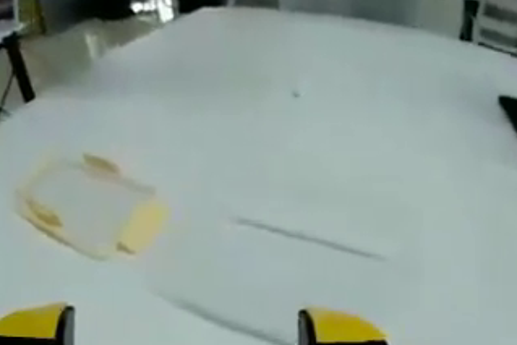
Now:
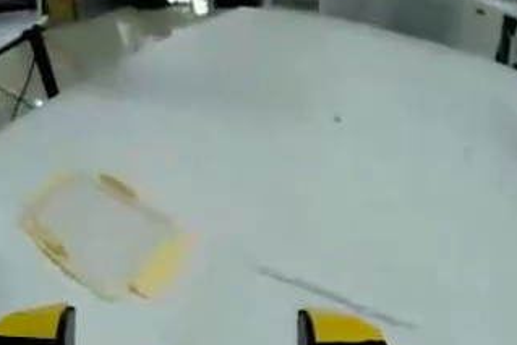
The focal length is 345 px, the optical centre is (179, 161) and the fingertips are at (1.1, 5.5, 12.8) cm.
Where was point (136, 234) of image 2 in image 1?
[121, 203]
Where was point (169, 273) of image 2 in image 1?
[153, 231]
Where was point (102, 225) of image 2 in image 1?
[90, 199]
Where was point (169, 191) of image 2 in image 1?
[148, 166]
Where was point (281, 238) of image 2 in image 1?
[254, 195]
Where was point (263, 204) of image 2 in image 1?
[235, 169]
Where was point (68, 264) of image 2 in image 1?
[62, 232]
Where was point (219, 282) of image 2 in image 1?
[200, 234]
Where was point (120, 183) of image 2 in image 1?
[103, 161]
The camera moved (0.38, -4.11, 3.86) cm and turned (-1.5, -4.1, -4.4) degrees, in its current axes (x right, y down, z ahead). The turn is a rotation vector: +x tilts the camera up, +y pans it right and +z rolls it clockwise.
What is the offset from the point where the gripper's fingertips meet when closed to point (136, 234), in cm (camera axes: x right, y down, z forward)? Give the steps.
Same point in image 1: (121, 203)
Lens distortion: small
Without the rotation = (121, 203) rotated by (1.5, 4.1, 4.4) degrees = (144, 190)
Shift in y = 190 - 234 = -44 px
Pixels from centre = 190 - 161 = 29 px
Depth = (focal length × move down - pixels from centre × move ahead) / shift = (345 × (-4.11) - 29 × 3.86) / (-44) = (-1417.95 - 111.94) / (-44) = -1529.89 / (-44) = 34.8 cm
Right of the camera ≈ -4.4 cm
Down from the camera ≈ 7.5 cm
Offset = (right, down, depth) - fingertips = (-4.4, 7.5, 34.8) - (1.1, 5.5, 12.8) = (-5.5, 2.0, 22.0) cm
Would closing now pinch that exact spot? no
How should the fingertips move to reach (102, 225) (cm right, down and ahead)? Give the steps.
Same point in image 1: (90, 199)
Lens distortion: small
Without the rotation = (90, 199) rotated by (1.5, 4.1, 4.4) degrees = (114, 183)
Shift in y = 183 - 225 = -42 px
Pixels from centre = 183 - 161 = 22 px
Depth = (focal length × move down - pixels from centre × move ahead) / shift = (345 × (-4.11) - 22 × 3.86) / (-42) = (-1417.95 - 84.92) / (-42) = -1502.87 / (-42) = 35.8 cm
Right of the camera ≈ -8.2 cm
Down from the camera ≈ 6.9 cm
Offset = (right, down, depth) - fingertips = (-8.2, 6.9, 35.8) - (1.1, 5.5, 12.8) = (-9.3, 1.4, 23.0) cm
Would closing now pinch that exact spot? no
